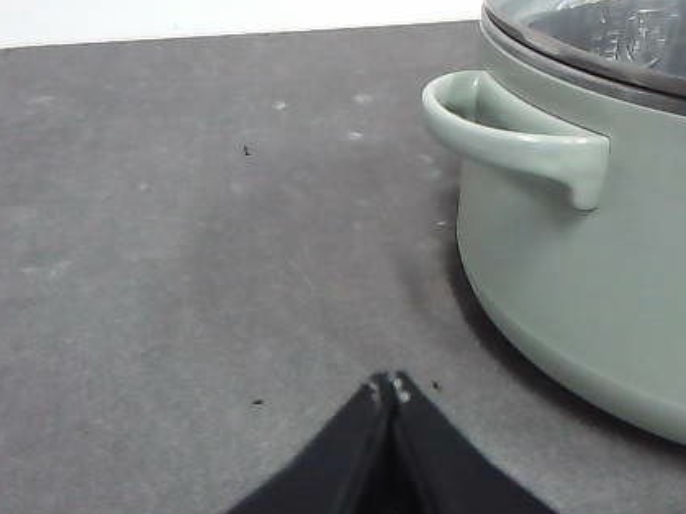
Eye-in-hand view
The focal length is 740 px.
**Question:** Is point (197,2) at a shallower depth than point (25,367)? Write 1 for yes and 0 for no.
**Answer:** 0

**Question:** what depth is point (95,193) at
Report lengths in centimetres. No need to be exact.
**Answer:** 47 cm

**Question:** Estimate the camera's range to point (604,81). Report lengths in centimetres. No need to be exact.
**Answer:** 22 cm

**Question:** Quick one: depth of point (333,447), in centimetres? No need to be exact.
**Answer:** 10 cm

